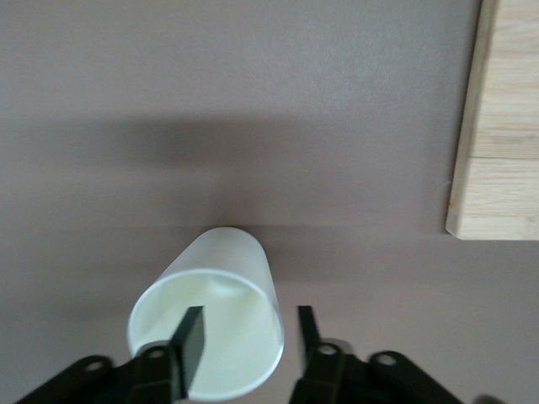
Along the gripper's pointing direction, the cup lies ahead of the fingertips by forty-two millimetres.
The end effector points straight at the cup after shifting six millimetres to the left and twenty-one millimetres down.
